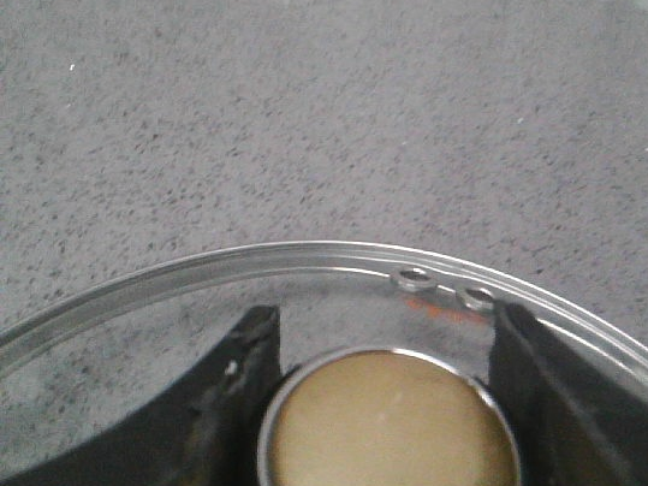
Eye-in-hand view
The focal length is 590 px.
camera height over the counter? 8 in
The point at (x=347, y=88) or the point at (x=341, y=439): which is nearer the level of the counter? the point at (x=347, y=88)
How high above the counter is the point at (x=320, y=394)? 5 in
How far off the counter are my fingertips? 4 in
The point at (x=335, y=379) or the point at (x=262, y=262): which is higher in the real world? the point at (x=335, y=379)
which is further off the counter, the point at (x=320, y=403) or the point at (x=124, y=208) the point at (x=320, y=403)
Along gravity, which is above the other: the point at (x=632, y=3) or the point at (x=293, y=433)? the point at (x=293, y=433)
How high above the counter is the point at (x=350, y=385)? 5 in
